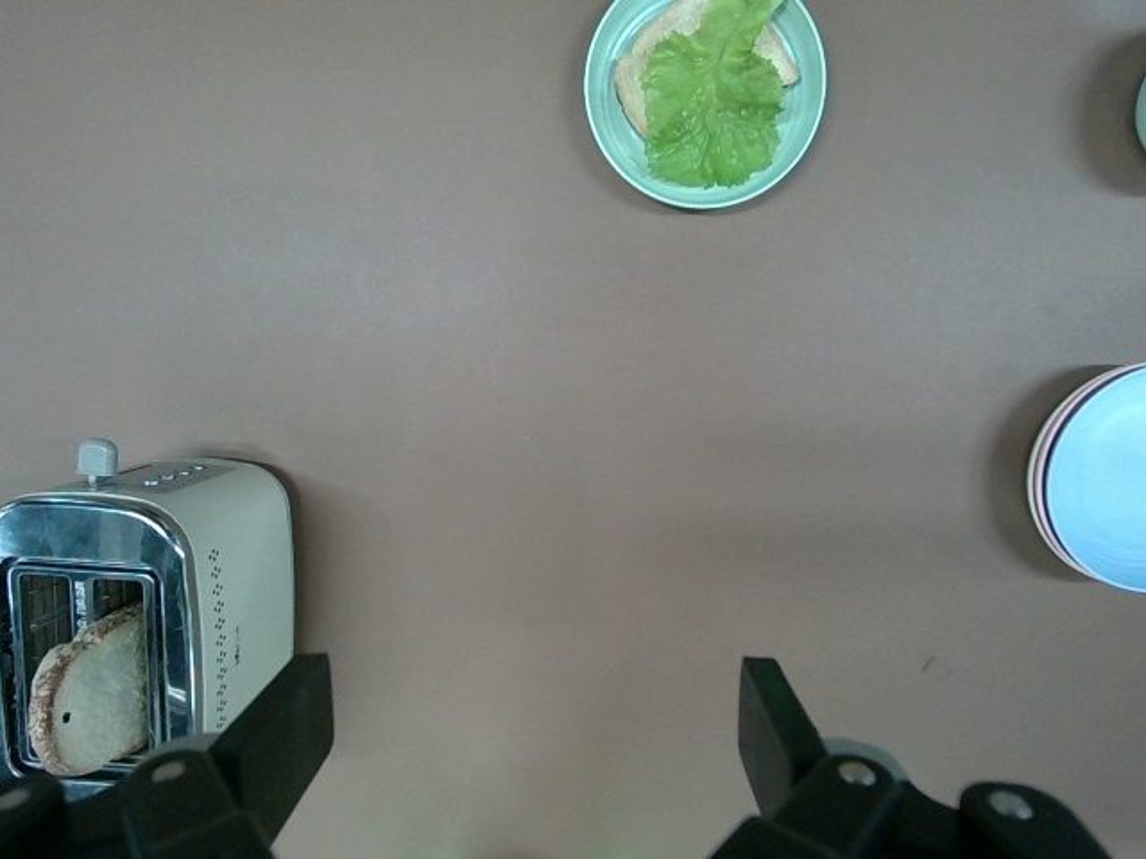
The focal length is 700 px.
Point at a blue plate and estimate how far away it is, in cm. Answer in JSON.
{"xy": [1105, 480], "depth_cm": 59.7}
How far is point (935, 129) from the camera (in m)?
0.59
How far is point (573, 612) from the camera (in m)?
0.65
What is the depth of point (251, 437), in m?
0.64
